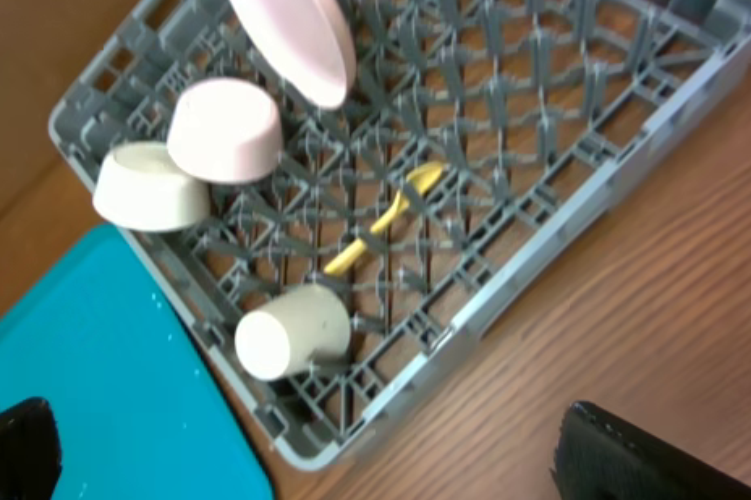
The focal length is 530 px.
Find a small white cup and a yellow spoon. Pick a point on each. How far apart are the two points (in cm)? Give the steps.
Small white cup: at (290, 334), depth ~ 42.4 cm
Yellow spoon: at (428, 173), depth ~ 48.8 cm
Difference in the image plane ~ 18.6 cm
Depth difference = 48.8 - 42.4 = 6.4 cm
Total distance = sqrt(difference in the image plane**2 + depth difference**2) = sqrt(18.6**2 + 6.4**2) = 19.7 cm
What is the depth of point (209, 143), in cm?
49.0
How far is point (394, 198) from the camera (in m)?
0.516
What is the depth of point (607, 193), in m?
0.391
